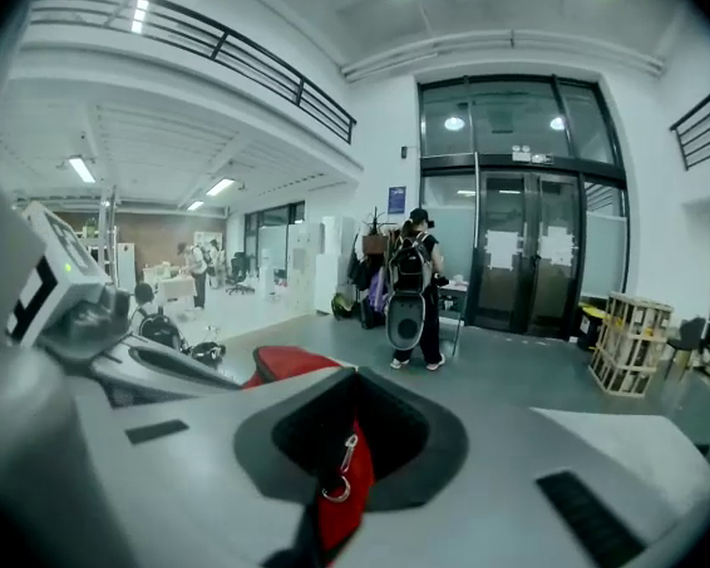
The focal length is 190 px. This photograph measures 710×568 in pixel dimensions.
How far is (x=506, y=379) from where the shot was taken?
4.622 ft

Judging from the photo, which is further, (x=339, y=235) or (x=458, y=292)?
(x=339, y=235)

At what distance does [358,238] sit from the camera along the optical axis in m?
2.743

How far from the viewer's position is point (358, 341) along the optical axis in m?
2.259

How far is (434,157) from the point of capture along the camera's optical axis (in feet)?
8.460

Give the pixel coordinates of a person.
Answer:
(435, 261)

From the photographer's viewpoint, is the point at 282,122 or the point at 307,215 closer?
the point at 282,122

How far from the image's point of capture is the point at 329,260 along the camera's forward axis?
9.974 ft

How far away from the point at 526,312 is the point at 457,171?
2.410 meters

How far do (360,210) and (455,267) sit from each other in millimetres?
1844

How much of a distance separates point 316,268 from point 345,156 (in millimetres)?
1927

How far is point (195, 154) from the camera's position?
210.0cm

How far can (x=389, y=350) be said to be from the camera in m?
2.059

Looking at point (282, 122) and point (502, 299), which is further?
point (502, 299)

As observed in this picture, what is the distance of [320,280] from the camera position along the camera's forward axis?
3.184 m

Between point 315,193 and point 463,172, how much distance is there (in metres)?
2.795

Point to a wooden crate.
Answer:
[631, 344]

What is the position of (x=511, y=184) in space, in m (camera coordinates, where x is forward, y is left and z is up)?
(2.092, -2.303, 1.435)

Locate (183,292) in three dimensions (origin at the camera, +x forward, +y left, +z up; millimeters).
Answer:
(2948, 3323, -207)
